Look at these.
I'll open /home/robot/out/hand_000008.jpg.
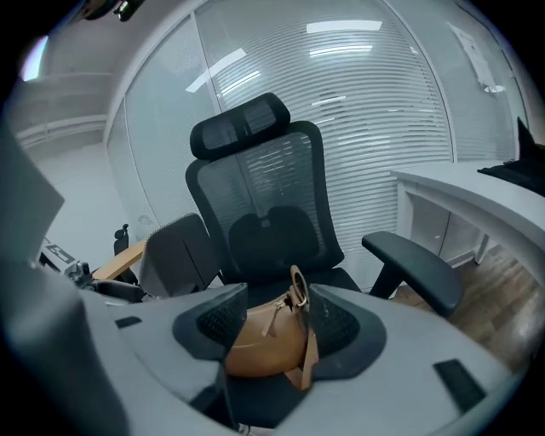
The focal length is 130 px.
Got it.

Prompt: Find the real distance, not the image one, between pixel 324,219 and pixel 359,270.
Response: 45 cm

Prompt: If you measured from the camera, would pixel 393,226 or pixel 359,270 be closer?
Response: pixel 393,226

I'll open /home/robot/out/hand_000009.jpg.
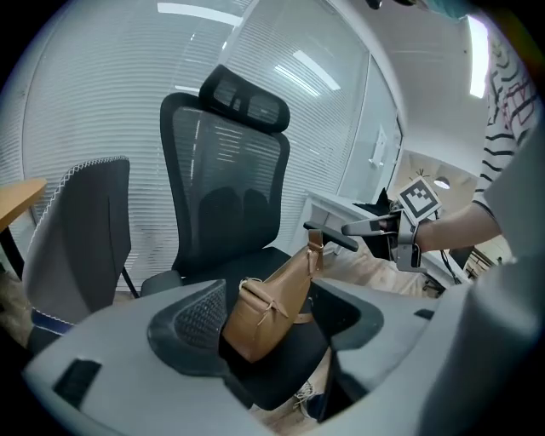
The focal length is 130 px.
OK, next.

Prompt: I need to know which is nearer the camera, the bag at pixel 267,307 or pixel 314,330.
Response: the bag at pixel 267,307

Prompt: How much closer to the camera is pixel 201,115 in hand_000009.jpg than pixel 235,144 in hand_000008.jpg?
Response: 11 cm

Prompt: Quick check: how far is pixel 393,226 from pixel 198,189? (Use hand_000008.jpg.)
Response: 85 cm

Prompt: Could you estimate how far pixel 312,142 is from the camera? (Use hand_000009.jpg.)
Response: 70 cm

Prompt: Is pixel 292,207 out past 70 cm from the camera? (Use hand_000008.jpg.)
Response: no

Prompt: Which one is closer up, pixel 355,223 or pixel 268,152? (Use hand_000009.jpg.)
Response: pixel 355,223

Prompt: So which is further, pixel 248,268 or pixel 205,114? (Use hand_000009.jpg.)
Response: pixel 248,268

